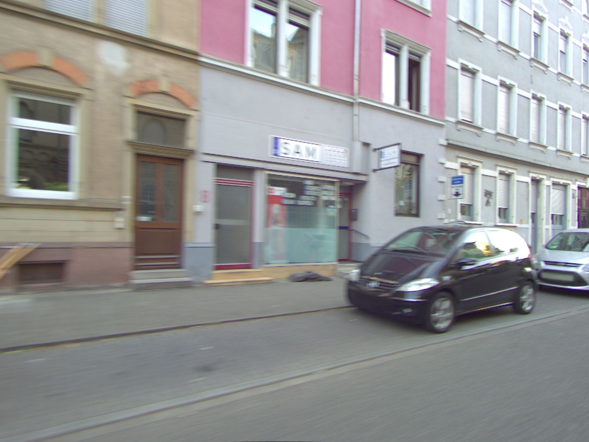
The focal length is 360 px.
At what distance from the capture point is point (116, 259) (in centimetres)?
725

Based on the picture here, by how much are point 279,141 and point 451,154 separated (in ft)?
24.4

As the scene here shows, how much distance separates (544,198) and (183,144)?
17.1 meters

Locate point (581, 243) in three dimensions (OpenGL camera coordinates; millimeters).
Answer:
(8252, -627, -10838)

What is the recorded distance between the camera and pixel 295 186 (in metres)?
14.5

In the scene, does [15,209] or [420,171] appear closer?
[15,209]

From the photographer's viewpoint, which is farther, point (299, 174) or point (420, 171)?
point (420, 171)

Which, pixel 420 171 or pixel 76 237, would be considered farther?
pixel 420 171

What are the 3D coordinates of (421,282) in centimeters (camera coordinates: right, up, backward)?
(189, -88, -552)

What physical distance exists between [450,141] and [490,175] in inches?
118

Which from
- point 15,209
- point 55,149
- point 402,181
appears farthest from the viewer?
point 402,181

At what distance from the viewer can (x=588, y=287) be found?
8.63m

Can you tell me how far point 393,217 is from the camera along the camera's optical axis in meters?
11.7

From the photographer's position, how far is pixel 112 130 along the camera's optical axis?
7307mm

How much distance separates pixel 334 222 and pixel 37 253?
7.20 m

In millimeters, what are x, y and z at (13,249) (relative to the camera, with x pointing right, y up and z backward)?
(-5051, -491, -6302)

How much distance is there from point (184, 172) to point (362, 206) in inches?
218

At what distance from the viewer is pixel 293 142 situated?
9689 millimetres

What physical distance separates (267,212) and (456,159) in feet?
27.0

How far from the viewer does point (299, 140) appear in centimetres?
977

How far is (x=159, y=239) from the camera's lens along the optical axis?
7.96 meters

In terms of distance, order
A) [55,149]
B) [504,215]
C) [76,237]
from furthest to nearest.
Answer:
[504,215]
[55,149]
[76,237]

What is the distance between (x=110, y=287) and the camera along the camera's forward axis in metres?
7.15
